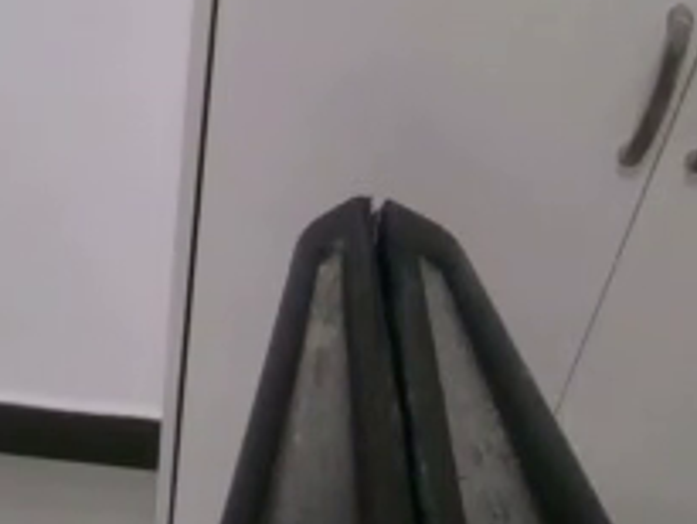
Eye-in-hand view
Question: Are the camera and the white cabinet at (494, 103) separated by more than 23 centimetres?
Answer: Yes.

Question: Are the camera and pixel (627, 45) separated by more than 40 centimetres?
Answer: Yes.

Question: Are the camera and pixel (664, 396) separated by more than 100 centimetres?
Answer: No.

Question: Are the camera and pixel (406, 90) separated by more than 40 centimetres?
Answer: Yes.

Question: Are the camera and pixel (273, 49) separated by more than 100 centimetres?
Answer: No.

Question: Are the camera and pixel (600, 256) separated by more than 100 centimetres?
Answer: No.

